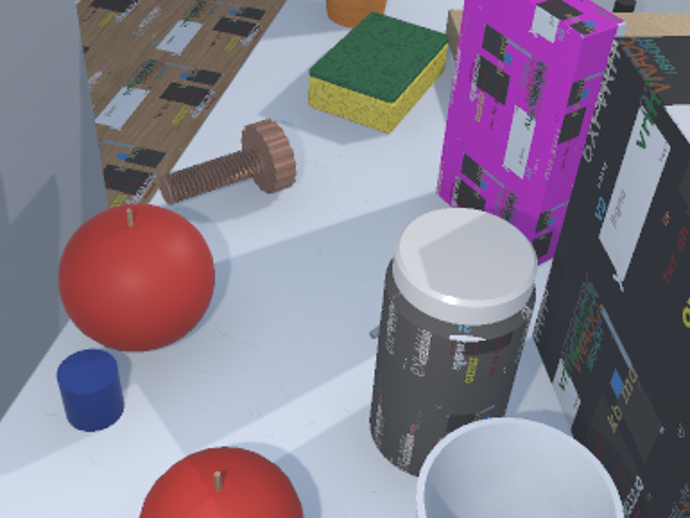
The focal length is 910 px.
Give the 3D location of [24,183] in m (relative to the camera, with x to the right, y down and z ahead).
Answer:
(-0.329, -0.078, 0.967)

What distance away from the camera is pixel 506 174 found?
0.556 meters

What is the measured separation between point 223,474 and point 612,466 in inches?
7.39

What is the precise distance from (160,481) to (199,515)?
1.21 inches

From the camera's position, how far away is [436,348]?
0.391 meters

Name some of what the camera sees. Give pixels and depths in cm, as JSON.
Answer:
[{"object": "bolt", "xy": [255, 162], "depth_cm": 59.9}]

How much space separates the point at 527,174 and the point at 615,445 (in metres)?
0.178

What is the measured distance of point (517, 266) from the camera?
15.35 inches

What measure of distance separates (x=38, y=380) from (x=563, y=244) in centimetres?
28.8

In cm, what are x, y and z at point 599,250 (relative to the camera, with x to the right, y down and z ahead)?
(12.3, -0.4, 43.2)

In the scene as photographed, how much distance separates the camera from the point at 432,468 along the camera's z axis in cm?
36.2

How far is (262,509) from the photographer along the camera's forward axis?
378 mm

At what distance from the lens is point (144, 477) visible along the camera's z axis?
0.458 m

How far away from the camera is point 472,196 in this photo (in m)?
0.595

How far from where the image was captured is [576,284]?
464mm
